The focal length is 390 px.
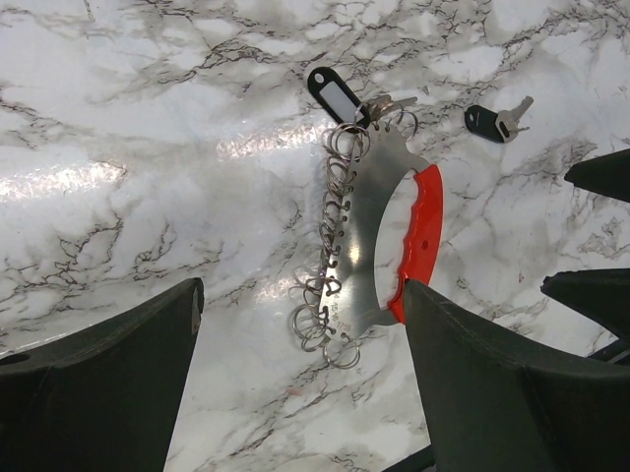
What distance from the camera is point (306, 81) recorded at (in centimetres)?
24.0

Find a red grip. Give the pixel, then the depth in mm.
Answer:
(423, 226), 281 mm

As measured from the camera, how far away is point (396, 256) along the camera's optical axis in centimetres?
28.0

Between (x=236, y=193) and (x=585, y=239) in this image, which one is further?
(x=585, y=239)

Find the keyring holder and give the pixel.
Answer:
[366,231]

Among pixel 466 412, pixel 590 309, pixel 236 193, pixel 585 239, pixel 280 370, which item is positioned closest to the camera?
pixel 466 412

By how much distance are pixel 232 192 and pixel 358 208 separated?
0.277 feet

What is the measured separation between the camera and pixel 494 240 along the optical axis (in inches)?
12.57

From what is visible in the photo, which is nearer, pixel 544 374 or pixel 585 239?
pixel 544 374

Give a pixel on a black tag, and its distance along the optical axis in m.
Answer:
(335, 98), 0.247 m

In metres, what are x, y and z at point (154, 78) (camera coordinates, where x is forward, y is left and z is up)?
(0.205, 0.088, 0.087)

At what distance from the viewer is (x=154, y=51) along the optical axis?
0.204m

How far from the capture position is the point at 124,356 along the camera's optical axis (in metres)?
0.091

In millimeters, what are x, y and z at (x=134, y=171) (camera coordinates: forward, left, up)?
(206, 98, 37)

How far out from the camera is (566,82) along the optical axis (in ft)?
1.110

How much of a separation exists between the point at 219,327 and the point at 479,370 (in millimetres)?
179

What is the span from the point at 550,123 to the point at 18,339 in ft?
1.351

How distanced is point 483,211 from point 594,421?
0.282m

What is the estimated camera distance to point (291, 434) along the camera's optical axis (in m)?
0.258

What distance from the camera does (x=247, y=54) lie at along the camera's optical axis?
224 millimetres
